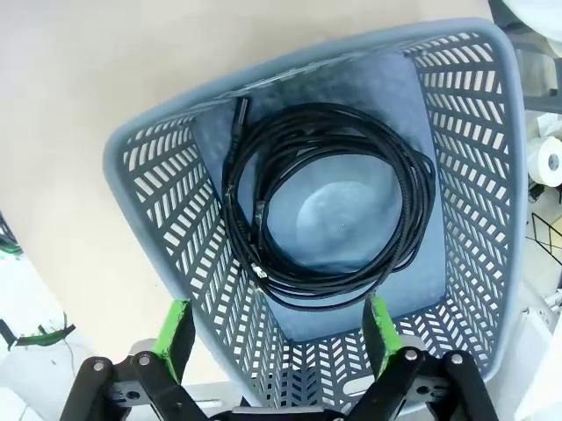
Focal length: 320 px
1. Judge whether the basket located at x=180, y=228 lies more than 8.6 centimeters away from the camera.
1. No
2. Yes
2
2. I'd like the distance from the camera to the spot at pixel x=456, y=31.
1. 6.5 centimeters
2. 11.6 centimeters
2
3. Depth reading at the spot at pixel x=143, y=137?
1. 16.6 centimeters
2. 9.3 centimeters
1
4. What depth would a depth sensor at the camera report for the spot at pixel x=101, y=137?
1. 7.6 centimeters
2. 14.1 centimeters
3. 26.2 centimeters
3
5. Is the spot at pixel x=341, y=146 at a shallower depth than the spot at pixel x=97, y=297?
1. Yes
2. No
1
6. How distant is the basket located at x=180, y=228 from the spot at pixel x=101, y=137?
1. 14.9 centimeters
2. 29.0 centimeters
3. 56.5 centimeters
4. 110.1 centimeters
1
